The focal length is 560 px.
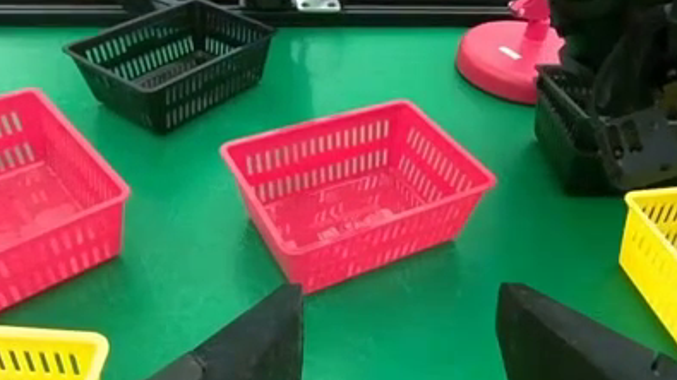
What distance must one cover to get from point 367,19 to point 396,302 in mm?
395

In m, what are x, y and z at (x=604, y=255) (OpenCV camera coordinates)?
(0.188, 0.047, 0.386)

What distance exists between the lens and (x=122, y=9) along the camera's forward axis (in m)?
0.610

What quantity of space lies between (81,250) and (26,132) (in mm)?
132

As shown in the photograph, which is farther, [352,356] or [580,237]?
[580,237]

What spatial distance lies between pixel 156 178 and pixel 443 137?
0.214 metres

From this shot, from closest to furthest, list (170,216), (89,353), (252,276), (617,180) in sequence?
(89,353) → (617,180) → (252,276) → (170,216)

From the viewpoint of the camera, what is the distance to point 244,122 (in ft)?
1.585

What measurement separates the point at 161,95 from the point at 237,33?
131 millimetres

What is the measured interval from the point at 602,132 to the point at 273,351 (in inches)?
10.99

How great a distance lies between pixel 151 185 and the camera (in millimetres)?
415

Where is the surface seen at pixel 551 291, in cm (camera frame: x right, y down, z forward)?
(14.0, 6.7, 36.0)

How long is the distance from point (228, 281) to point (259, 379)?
28.8 centimetres

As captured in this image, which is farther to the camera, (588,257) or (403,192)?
(403,192)

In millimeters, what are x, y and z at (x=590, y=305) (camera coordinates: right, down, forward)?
(163, 75, 353)

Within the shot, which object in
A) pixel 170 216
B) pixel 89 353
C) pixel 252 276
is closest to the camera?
pixel 89 353

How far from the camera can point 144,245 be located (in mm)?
369

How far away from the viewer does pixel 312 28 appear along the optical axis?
633 millimetres

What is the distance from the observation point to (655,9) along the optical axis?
0.847ft

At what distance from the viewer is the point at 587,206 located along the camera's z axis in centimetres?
42.5

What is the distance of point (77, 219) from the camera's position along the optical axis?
0.313 metres

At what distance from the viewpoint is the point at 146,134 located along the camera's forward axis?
462 millimetres
